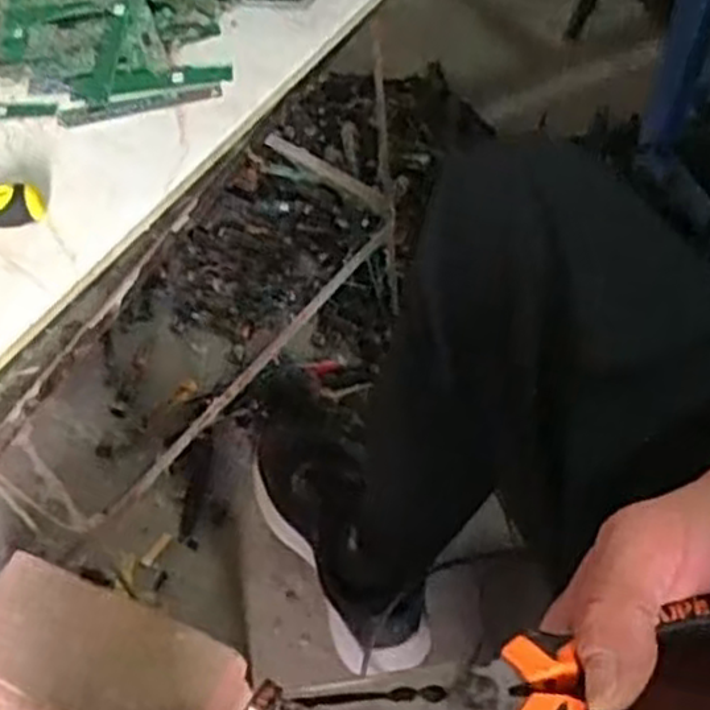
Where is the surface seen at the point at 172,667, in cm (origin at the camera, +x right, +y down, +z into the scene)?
(-14.3, 24.6, 73.2)

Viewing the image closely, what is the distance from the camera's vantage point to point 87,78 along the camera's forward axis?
57.8 centimetres

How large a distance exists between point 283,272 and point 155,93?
45.4 centimetres

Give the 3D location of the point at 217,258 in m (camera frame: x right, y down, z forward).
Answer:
(-0.149, -0.104, 1.032)

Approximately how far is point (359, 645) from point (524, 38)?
0.71 metres

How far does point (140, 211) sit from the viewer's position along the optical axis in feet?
1.73

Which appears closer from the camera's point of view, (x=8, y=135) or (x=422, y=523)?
(x=8, y=135)

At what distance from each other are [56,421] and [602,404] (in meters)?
0.65

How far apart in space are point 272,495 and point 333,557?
130 millimetres

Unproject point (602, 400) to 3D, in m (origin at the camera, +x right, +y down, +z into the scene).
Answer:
(0.121, 0.022, 0.454)

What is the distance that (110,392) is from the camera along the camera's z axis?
0.98 m

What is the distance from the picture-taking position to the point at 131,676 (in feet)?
2.39

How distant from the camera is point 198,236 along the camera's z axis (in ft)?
3.42

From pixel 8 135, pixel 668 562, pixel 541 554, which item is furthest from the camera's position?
pixel 8 135

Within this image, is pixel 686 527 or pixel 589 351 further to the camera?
pixel 589 351

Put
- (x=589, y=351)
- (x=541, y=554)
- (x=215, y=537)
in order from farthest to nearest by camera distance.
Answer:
1. (x=215, y=537)
2. (x=541, y=554)
3. (x=589, y=351)

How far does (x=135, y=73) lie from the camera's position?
22.72 inches

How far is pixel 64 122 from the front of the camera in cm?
56.5

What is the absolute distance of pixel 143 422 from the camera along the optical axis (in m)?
0.94

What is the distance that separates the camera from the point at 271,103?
572mm

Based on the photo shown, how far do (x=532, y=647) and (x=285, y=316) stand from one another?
74.0cm

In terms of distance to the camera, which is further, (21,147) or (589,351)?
(21,147)

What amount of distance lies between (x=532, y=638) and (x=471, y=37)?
948 mm
